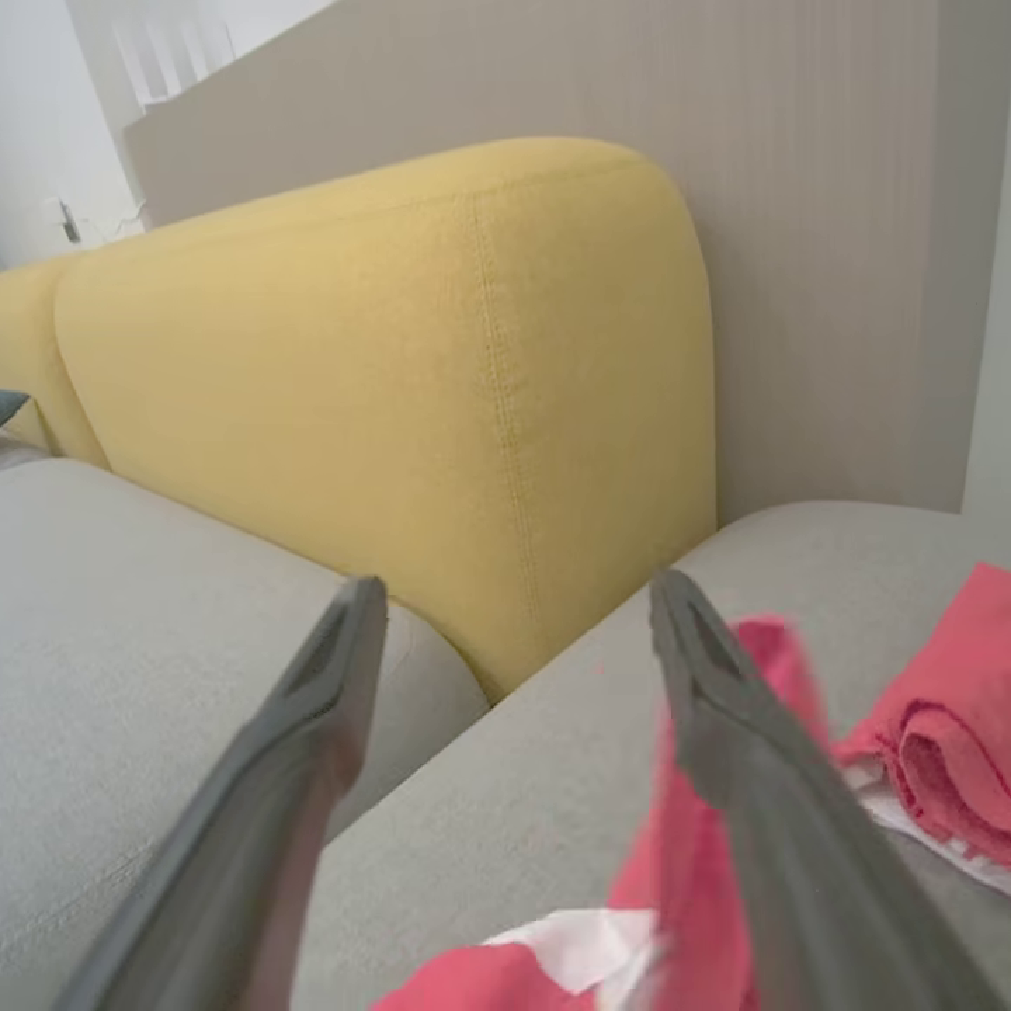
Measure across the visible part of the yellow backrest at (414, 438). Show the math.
Actual size: about 45.4 cm
Edges: (348, 178), (477, 680)
Apparent size = sqrt((477 - 348)^2 + (680 - 178)^2) = 518 px
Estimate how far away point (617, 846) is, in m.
0.302
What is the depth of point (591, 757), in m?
0.359
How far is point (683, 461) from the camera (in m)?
0.635
